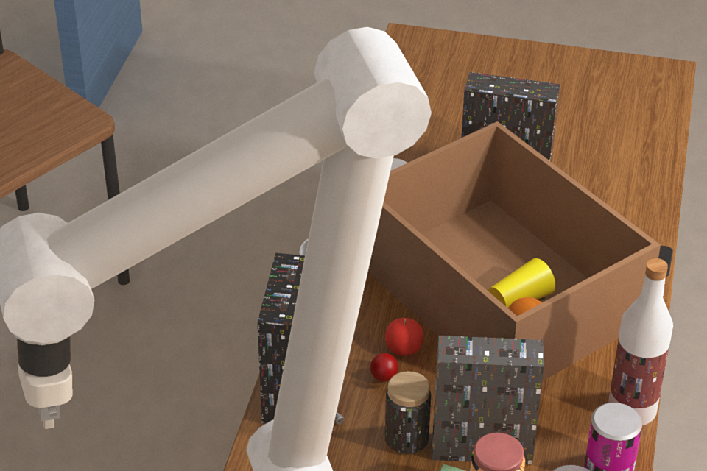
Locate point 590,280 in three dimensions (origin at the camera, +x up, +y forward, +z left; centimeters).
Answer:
(-7.0, 249.1, -36.5)

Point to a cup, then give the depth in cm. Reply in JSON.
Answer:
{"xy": [525, 283], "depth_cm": 264.8}

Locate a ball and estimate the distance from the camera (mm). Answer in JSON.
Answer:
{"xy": [384, 367], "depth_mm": 2530}

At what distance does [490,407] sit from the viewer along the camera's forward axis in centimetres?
235.4

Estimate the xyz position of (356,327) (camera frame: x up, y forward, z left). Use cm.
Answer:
(-15.2, 265.2, -0.4)

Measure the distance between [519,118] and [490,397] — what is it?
0.646m

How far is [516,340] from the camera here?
2332mm

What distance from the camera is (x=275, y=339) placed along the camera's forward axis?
236.6 cm

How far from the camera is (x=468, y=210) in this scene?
287.2 centimetres

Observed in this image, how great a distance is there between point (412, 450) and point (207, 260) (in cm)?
146.7

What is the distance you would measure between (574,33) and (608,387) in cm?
215.5

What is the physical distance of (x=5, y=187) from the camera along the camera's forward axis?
329.4 centimetres

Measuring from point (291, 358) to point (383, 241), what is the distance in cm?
61.0

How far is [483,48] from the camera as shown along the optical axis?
3265 millimetres

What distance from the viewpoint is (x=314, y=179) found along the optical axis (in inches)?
159.12

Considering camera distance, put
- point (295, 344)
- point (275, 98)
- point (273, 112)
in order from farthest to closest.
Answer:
point (275, 98) > point (295, 344) > point (273, 112)

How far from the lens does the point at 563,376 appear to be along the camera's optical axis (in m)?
2.571

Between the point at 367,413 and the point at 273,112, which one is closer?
the point at 273,112

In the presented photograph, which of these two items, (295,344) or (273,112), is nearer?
(273,112)
